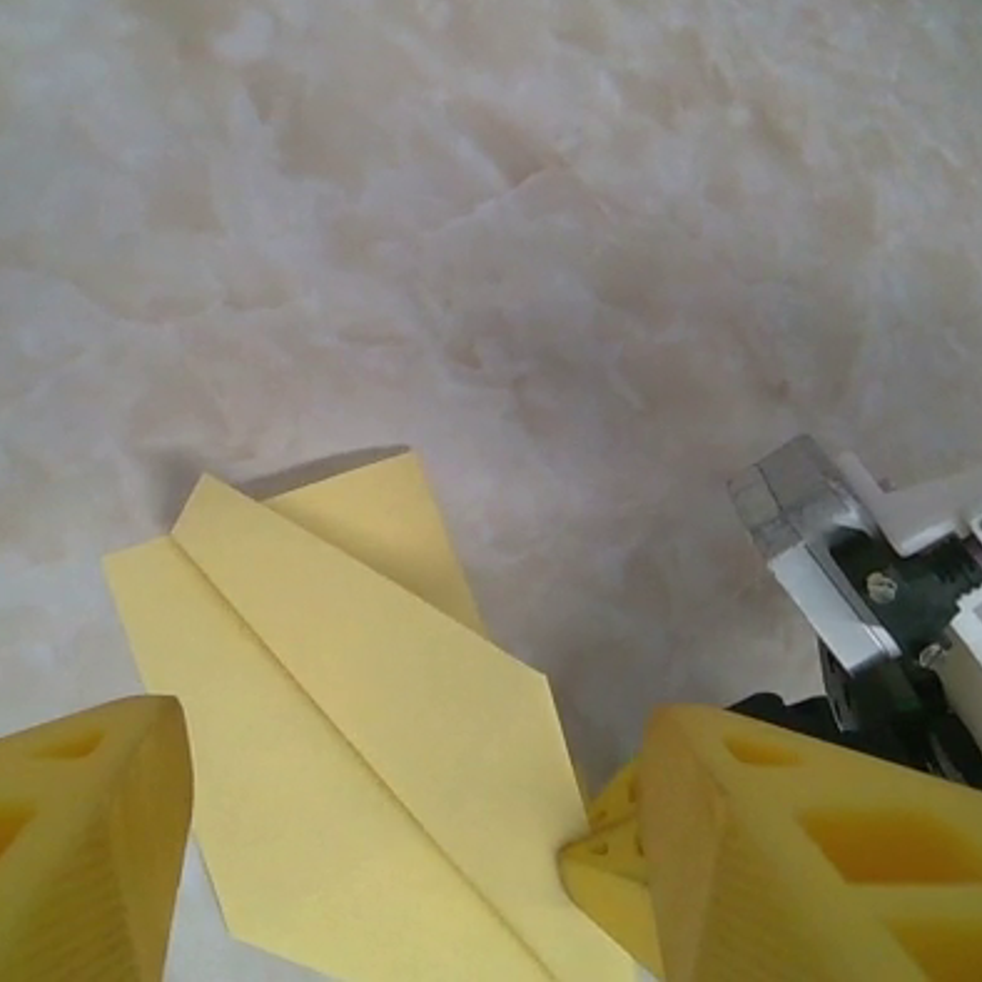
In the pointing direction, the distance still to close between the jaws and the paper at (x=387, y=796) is 11.4 centimetres.
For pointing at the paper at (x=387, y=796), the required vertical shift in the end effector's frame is down.
